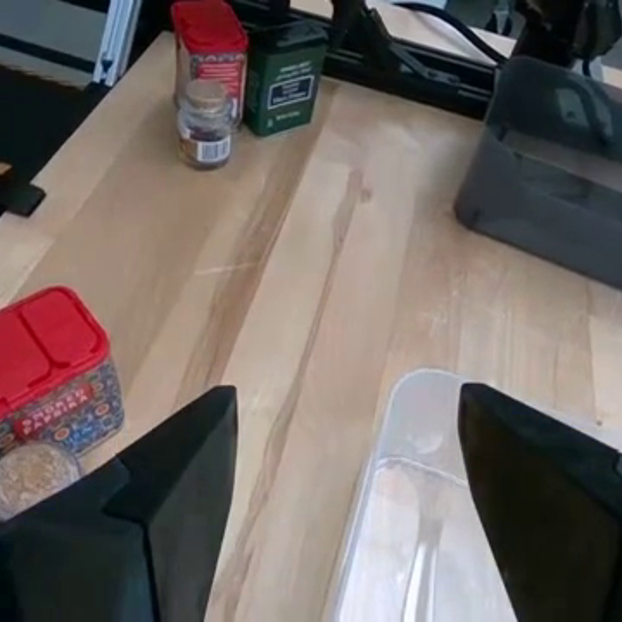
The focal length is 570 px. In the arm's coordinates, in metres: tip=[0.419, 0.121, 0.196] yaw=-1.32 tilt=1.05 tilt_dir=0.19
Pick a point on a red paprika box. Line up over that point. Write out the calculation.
Red paprika box: at (23, 365)
Spot straight below the gripper: (268, 620)
Offset right in the image ≈ -0.113 m
Offset up in the image ≈ 0.075 m
Image right, in the arm's axes = (cos(yaw), sin(yaw)) = (cos(-1.32), sin(-1.32)) = (0.248, -0.969)
Image up, in the arm's axes = (-sin(yaw), cos(yaw)) = (0.969, 0.248)
Move = offset right * image right + offset up * image up = -0.113 * (0.248, -0.969) + 0.075 * (0.969, 0.248) = (0.045, 0.128) m
Goal = tip + move = (0.419, 0.121) + (0.045, 0.128) = (0.464, 0.249) m
Distance to move = sqrt(0.045^2 + 0.128^2) = 0.136 m
Lined up before moving (within 0.02 m)? 0.136 >= 0.02, so no
